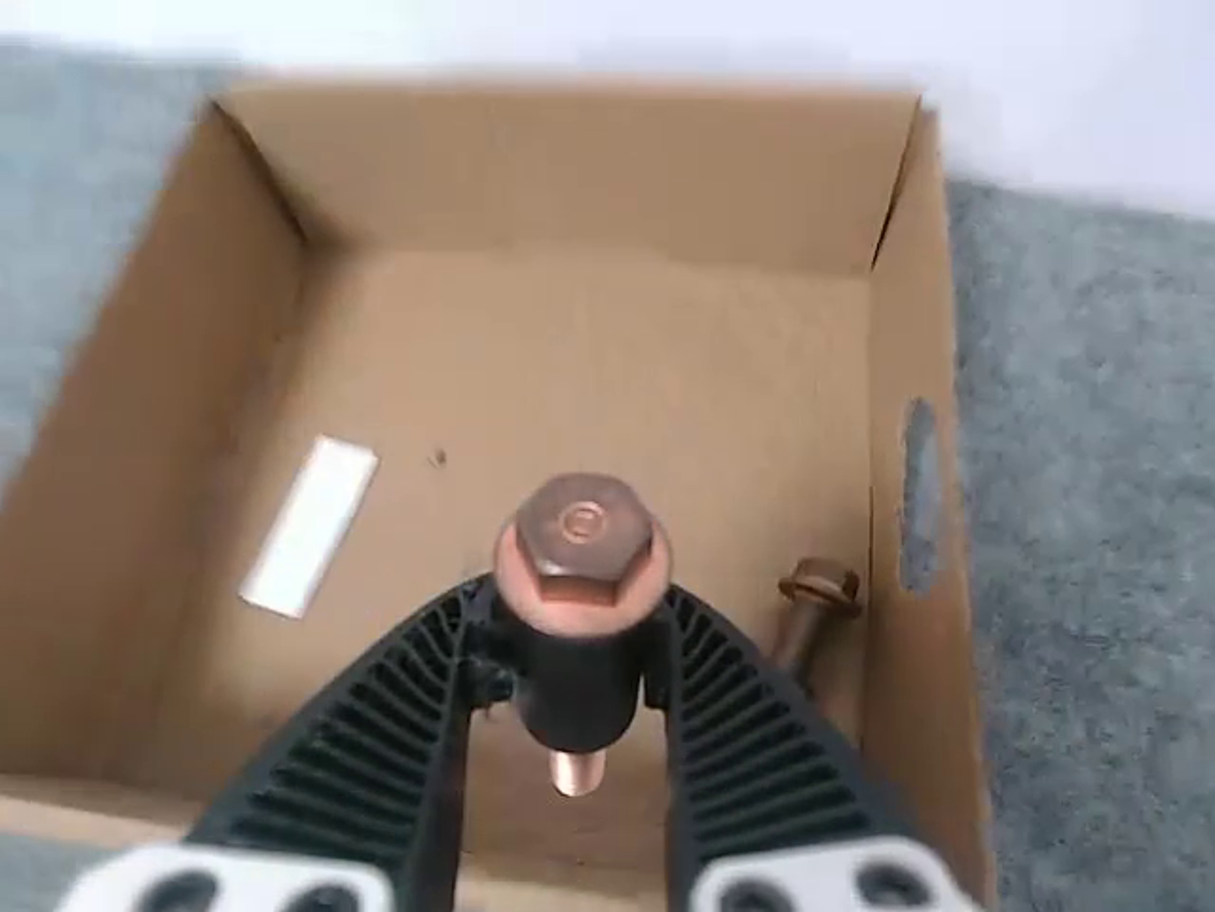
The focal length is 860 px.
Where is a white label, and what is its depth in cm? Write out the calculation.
Pixel: (308, 527)
Opposite edges: (269, 608), (351, 443)
Size in pixels = √((351 − 269)² + (608 − 443)²) = 184 px
Actual size ≈ 5.0 cm
Depth = focal length × actual size / size in pixels = 860 × 5.0 / 184 = 23.4 cm
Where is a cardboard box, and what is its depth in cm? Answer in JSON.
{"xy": [570, 361], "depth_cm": 25.8}
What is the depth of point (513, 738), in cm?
21.7
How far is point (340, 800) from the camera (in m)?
0.087
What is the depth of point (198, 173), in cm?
23.1
